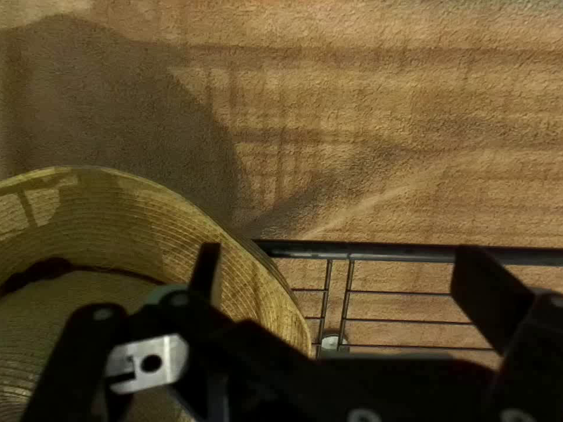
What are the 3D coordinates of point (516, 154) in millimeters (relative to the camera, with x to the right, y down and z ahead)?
(232, -56, 442)

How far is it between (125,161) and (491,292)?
37.8cm

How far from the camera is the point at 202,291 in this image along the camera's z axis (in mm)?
124

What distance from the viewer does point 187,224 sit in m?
0.305

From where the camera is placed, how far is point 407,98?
0.413 m

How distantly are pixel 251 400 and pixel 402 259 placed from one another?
0.261 m

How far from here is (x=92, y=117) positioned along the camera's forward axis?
0.410 m

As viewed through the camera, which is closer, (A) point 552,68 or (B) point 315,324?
(A) point 552,68

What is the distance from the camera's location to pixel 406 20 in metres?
0.380

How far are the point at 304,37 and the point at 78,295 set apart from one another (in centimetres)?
28.2

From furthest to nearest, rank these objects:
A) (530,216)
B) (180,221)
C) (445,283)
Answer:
(445,283) → (530,216) → (180,221)

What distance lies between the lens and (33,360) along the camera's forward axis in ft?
0.781

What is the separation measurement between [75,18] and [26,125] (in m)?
0.118

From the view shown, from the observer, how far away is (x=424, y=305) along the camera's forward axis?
1.772 feet

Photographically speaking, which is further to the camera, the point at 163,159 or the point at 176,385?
the point at 163,159

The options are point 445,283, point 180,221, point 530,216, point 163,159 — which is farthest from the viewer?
point 445,283

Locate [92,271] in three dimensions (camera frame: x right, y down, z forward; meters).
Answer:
(-0.135, 0.043, 0.299)

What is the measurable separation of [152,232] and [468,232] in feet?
1.153

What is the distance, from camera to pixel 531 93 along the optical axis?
41.3 centimetres

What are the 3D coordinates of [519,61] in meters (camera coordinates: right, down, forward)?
(0.211, -0.133, 0.398)

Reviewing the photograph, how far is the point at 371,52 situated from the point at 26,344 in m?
0.352

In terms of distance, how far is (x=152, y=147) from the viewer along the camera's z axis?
1.400 feet

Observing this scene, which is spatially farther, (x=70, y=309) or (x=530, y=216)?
(x=530, y=216)
